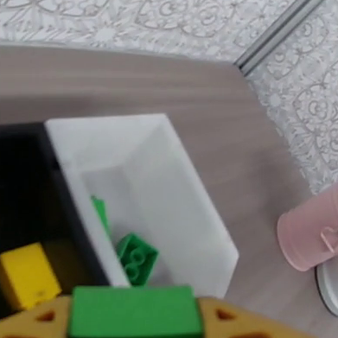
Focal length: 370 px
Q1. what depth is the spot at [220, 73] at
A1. about 61.9 centimetres

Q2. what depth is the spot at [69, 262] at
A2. about 21.9 centimetres

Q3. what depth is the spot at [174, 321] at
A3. about 7.6 centimetres

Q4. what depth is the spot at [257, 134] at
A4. about 58.2 centimetres

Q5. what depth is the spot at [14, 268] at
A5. about 21.7 centimetres

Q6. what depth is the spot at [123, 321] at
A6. about 7.5 centimetres

